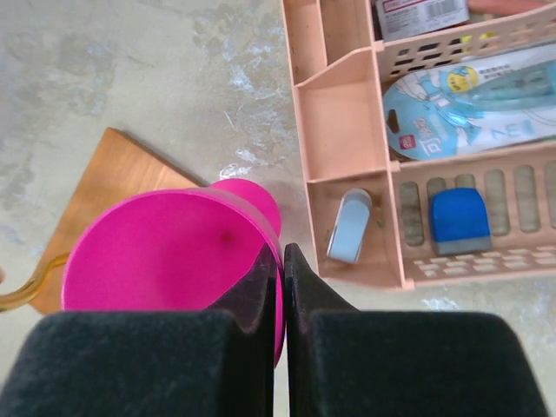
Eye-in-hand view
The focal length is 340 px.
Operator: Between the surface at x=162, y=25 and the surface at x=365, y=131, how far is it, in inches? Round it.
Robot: 9
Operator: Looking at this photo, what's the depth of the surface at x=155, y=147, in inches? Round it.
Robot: 14
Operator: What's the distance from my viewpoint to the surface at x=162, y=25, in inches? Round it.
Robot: 13
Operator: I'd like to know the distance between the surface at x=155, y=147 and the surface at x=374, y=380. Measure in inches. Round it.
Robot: 14
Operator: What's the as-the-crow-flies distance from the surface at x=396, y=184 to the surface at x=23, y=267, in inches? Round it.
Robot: 16
